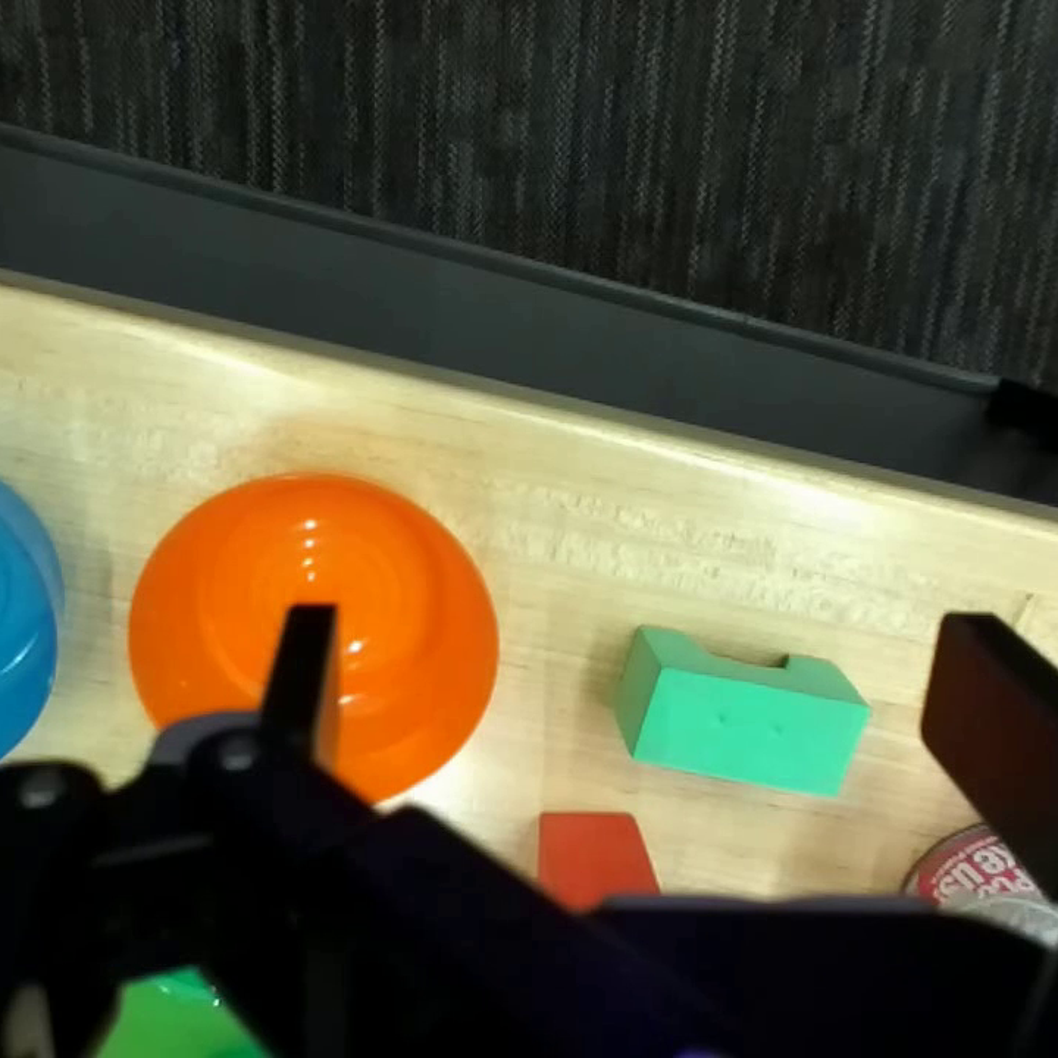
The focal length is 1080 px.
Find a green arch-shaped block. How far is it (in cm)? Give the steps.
Position in the image: (748, 722)
Opposite edges: (619, 690), (862, 737)
Apparent size = sqrt((862 - 619)^2 + (737 - 690)^2) = 248 px
Actual size ≈ 8.3 cm
Distance = focal length * actual size / apparent size = 1080 * 8.3 / 248 = 36.1 cm
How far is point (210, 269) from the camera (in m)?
1.403
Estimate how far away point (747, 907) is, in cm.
9.6
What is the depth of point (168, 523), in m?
0.389
